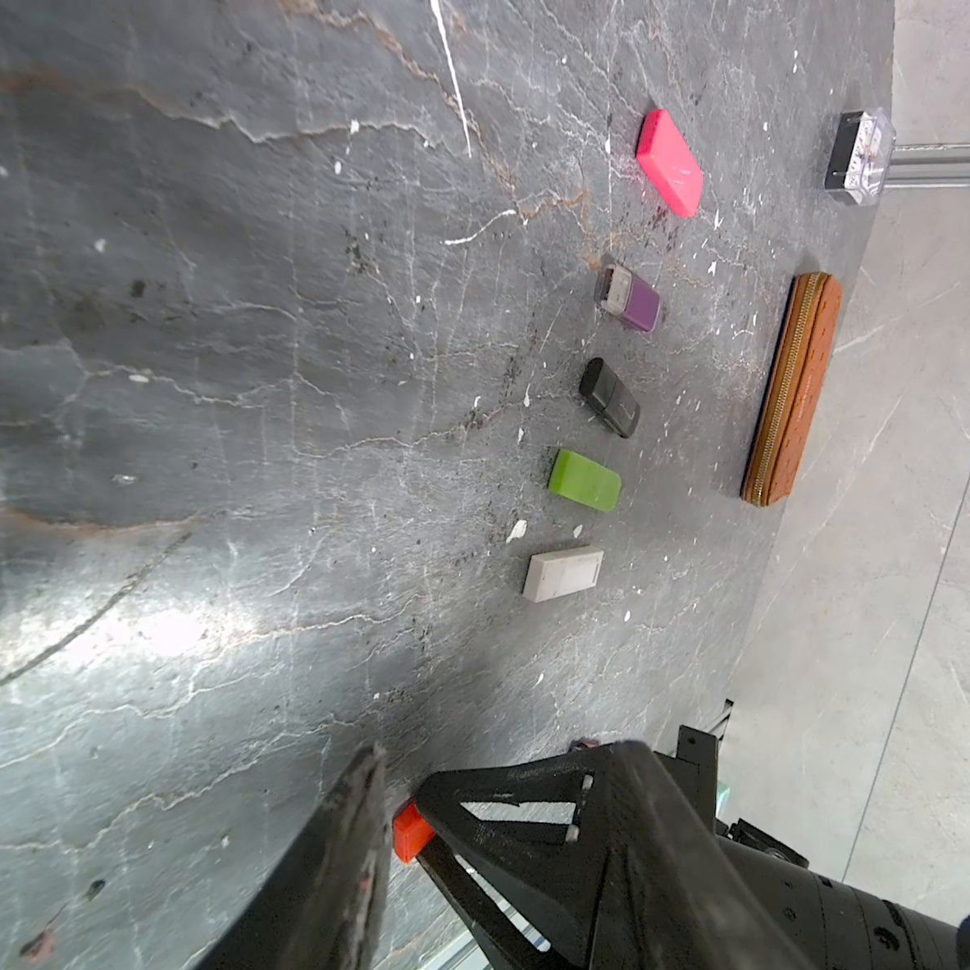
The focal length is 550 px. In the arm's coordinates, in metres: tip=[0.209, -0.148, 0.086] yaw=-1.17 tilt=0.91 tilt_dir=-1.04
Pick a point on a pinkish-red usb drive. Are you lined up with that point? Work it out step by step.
Pinkish-red usb drive: at (664, 155)
Going straight down, the gripper lands at: (267, 616)
Offset right in the picture ~ 0.184 m
Offset up in the picture ~ 0.113 m
Picture right, in the arm's axes = (cos(yaw), sin(yaw)) = (cos(-1.17), sin(-1.17)) = (0.390, -0.921)
Picture up, in the arm's axes = (-sin(yaw), cos(yaw)) = (0.921, 0.390)
Move = offset right * picture right + offset up * picture up = 0.184 * (0.390, -0.921) + 0.113 * (0.921, 0.390) = (0.176, -0.125) m
New position = tip + move = (0.209, -0.148) + (0.176, -0.125) = (0.385, -0.273) m
Distance to move = sqrt(0.176**2 + (-0.125)**2) = 0.216 m
Lined up (within 0.02 m)? 0.216 >= 0.02, so no
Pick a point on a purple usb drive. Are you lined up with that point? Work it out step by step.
Purple usb drive: at (626, 295)
Going straight down, the gripper lands at: (267, 616)
Offset right in the picture ~ 0.164 m
Offset up in the picture ~ 0.063 m
Picture right, in the arm's axes = (cos(yaw), sin(yaw)) = (cos(-1.17), sin(-1.17)) = (0.390, -0.921)
Picture up, in the arm's axes = (-sin(yaw), cos(yaw)) = (0.921, 0.390)
Move = offset right * picture right + offset up * picture up = 0.164 * (0.390, -0.921) + 0.063 * (0.921, 0.390) = (0.122, -0.126) m
New position = tip + move = (0.209, -0.148) + (0.122, -0.126) = (0.331, -0.274) m
Distance to move = sqrt(0.122**2 + (-0.126)**2) = 0.175 m
Lined up (within 0.02 m)? 0.175 >= 0.02, so no
